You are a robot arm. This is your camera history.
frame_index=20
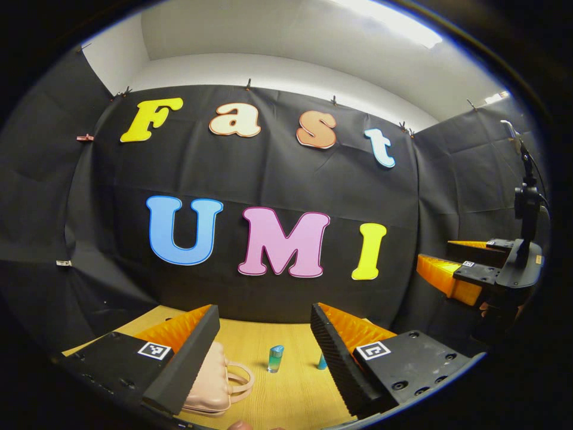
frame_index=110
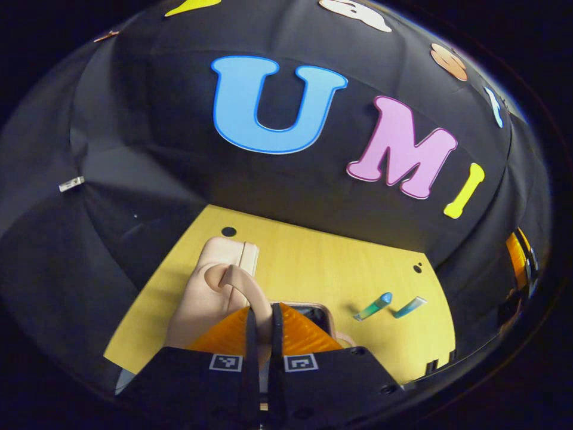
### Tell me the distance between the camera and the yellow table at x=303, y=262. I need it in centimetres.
63.8

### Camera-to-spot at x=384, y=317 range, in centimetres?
48.5

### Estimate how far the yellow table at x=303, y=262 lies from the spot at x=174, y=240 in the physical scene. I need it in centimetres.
62.0

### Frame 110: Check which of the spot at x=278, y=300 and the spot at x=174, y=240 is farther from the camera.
spot at x=174, y=240

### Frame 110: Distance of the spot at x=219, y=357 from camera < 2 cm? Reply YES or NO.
NO

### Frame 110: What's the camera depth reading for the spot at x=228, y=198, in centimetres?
68.8

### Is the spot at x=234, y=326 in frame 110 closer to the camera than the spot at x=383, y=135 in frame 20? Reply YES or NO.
YES

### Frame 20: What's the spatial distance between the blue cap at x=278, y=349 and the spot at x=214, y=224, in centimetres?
57.3

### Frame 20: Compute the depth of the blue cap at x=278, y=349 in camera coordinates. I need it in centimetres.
45.0

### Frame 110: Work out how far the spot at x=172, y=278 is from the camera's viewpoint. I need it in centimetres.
45.2

